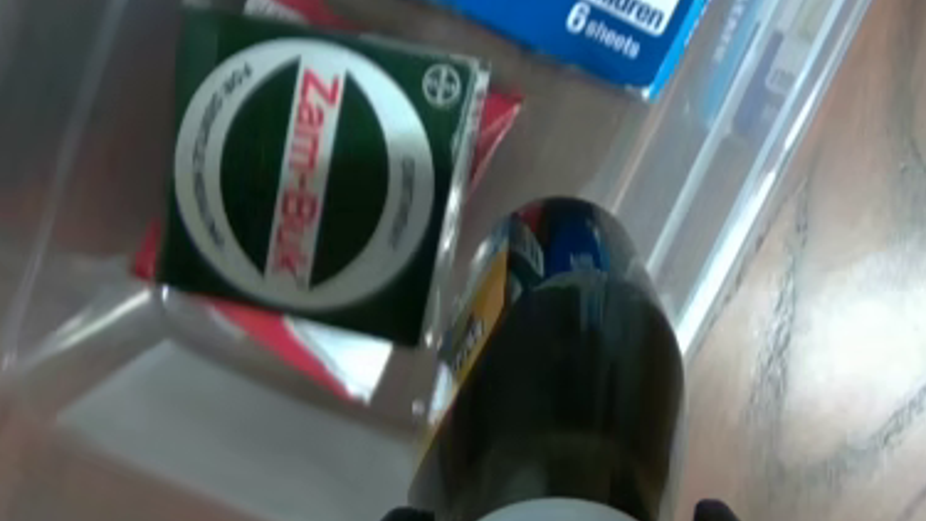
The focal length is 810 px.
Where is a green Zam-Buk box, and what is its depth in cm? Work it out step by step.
Pixel: (324, 134)
Edge pixels: (176, 149), (454, 204)
Size in the image = √((454 - 176)² + (204 - 149)²) = 283 px
Actual size ≈ 5.9 cm
Distance from the camera = focal length × actual size / size in the image = 810 × 5.9 / 283 = 16.9 cm
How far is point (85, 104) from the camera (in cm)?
22.8
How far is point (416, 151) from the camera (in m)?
0.16
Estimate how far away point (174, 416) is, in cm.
24.7
